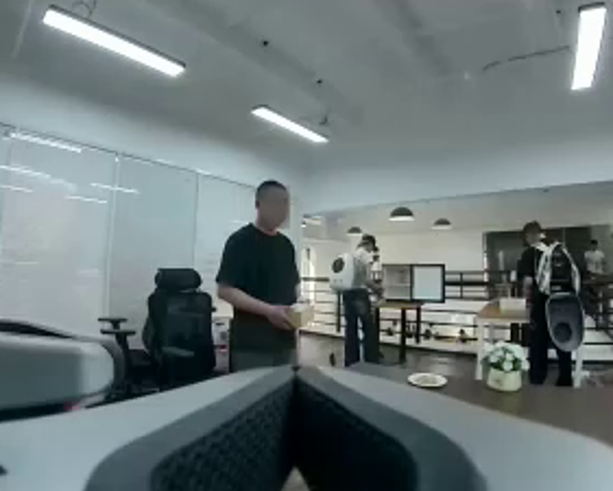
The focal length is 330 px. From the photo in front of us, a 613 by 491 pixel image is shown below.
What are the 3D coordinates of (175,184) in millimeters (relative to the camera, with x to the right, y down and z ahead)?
(-1602, -729, 3813)

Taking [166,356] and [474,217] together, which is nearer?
[166,356]

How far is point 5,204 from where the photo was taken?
7.860 feet

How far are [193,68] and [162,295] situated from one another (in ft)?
9.335

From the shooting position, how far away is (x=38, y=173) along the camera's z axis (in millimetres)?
2626

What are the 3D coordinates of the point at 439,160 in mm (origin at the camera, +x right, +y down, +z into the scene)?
(1872, -1170, 4325)

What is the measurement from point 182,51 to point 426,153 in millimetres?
3477

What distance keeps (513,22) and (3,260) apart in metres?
5.486

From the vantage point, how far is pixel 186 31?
287.5cm

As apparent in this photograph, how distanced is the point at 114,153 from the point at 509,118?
486.9cm

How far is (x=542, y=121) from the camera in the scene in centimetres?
348.3

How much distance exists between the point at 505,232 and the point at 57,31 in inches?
352.63

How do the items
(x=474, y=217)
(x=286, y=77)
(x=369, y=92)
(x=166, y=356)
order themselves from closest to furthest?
(x=166, y=356) → (x=286, y=77) → (x=369, y=92) → (x=474, y=217)

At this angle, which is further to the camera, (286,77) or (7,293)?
(286,77)

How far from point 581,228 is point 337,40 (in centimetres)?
693.8

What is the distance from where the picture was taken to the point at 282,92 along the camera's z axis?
413.5 cm

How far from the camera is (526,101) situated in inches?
141.30

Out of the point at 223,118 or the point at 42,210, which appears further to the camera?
the point at 223,118

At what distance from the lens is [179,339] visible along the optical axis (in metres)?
2.088

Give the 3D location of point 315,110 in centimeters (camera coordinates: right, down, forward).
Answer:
(13.1, -200.4, 462.6)

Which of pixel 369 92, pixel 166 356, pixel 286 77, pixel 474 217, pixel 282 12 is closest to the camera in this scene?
pixel 166 356

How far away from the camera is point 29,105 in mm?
2499

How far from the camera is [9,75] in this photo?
2.308 m
